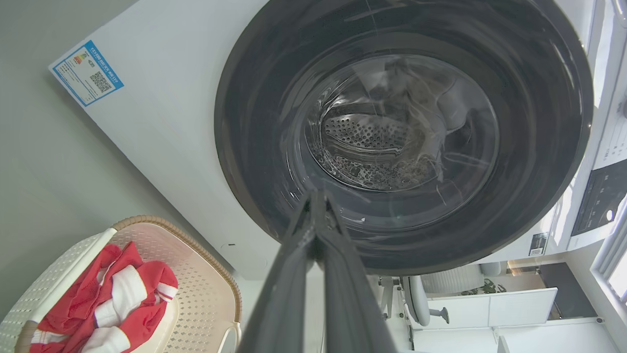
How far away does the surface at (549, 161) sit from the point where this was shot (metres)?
0.317 metres

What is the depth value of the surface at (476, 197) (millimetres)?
403 millimetres

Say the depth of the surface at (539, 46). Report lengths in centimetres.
25.7 centimetres

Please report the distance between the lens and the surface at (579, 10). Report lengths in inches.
9.2 inches

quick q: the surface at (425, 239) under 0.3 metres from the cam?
No

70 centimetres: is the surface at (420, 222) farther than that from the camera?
No

